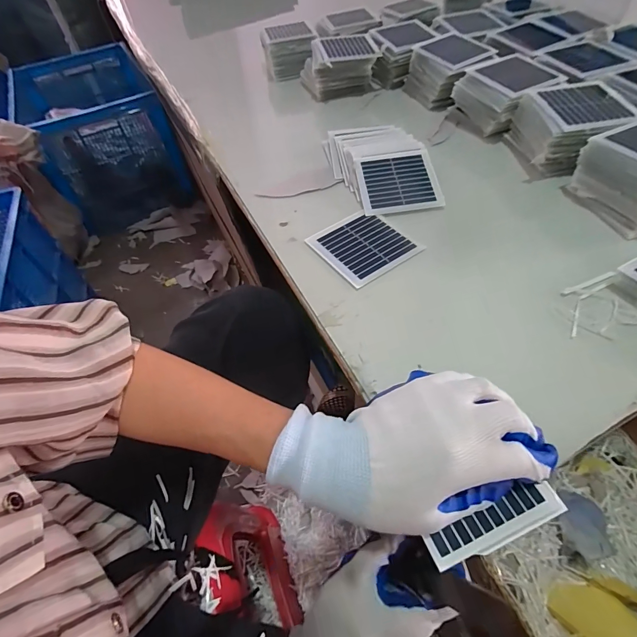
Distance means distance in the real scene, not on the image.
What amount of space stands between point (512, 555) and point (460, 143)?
67.2 cm

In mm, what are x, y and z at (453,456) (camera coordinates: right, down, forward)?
(75, 77, 203)

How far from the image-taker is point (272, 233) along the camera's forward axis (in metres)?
0.425

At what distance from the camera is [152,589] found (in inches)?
12.90

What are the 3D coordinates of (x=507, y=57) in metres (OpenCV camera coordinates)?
(0.274, -0.378, 0.525)

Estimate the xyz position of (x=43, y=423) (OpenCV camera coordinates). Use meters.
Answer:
(-0.163, 0.062, 0.214)

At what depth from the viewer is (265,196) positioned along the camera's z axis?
46.8 cm

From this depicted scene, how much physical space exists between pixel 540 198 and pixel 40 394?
0.524 metres

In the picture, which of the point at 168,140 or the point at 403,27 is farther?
the point at 168,140

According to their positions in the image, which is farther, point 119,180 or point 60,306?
point 119,180

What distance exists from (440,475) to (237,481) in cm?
92.3

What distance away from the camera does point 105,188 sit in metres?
1.632

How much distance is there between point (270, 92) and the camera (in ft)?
2.414

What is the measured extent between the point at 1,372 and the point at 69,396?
0.037 meters

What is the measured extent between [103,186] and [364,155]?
1587 millimetres

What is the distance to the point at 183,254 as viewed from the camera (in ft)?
5.209

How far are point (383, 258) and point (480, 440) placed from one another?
0.723ft

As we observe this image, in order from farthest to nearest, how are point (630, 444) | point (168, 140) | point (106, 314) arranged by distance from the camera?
point (168, 140) > point (630, 444) > point (106, 314)

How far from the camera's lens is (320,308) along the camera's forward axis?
35.0 cm

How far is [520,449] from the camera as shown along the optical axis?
8.54 inches

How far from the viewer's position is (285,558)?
30.91 inches

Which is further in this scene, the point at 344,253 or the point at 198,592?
the point at 198,592

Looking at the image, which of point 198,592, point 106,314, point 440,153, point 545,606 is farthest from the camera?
point 545,606
